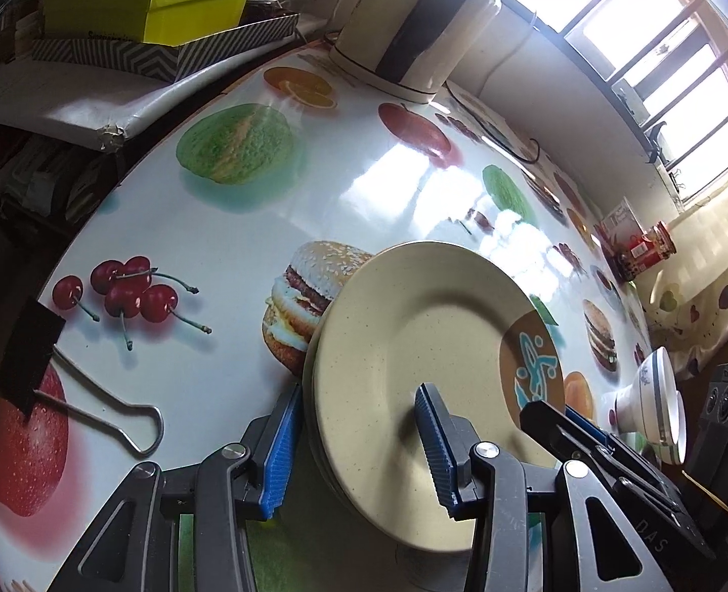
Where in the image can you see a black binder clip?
[29,354]

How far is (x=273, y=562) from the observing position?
0.089 m

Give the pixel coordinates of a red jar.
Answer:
(649, 246)

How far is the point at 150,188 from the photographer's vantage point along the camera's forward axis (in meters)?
0.134

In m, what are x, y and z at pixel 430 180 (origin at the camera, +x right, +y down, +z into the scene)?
(0.055, -0.095, 0.240)

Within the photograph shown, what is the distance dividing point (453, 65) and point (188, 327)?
1.242 ft

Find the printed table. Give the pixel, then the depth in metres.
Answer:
(219, 236), 0.142 metres

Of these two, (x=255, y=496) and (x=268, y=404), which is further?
(x=268, y=404)

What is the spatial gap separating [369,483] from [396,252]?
0.093 meters

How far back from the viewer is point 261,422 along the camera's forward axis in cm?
9.1

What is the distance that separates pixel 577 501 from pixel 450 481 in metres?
0.034

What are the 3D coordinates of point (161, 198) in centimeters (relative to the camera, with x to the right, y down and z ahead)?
(-10.8, -5.4, 13.5)

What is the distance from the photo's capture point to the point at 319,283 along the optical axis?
156mm

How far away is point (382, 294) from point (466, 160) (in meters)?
0.239

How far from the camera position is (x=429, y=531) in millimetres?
88

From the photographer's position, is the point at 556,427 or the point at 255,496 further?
the point at 556,427

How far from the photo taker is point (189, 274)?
0.420 feet

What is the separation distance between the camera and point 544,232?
310mm

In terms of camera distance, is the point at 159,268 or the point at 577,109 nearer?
the point at 159,268

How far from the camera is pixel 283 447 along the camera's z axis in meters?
0.082
